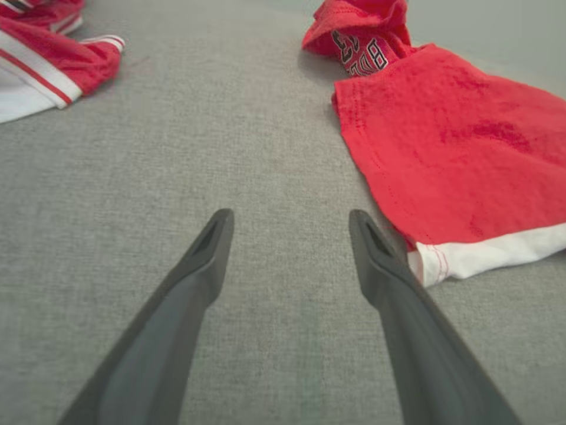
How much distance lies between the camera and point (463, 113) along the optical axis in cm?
20.2

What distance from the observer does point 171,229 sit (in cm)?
14.1

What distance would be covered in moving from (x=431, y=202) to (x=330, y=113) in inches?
3.78

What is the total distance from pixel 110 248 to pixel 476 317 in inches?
7.39

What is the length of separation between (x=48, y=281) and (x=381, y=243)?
135mm

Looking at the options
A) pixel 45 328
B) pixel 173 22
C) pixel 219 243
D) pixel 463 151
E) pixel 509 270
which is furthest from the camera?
pixel 173 22

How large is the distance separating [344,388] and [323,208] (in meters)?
0.088

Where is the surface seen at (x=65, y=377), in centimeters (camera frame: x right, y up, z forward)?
(-8.3, -6.3, 10.7)

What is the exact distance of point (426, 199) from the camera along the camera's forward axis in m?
0.179

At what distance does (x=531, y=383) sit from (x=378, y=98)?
0.618ft

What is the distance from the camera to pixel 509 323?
155 millimetres

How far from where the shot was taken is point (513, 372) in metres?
0.143

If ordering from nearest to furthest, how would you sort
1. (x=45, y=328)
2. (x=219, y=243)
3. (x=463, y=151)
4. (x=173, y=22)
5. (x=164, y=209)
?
(x=219, y=243) < (x=45, y=328) < (x=164, y=209) < (x=463, y=151) < (x=173, y=22)

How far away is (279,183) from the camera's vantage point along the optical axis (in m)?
0.168

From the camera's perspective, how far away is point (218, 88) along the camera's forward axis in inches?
8.14

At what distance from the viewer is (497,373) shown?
141 millimetres

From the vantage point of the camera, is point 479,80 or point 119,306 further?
point 479,80

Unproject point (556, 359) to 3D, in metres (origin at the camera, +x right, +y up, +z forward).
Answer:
(0.149, -0.080, 0.151)

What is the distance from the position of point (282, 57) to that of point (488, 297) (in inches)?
9.48

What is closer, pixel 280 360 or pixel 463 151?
pixel 280 360

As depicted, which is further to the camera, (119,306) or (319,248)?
(319,248)

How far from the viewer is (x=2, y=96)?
0.152m

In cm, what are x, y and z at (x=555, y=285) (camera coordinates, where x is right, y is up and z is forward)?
(16.8, -4.5, 17.2)
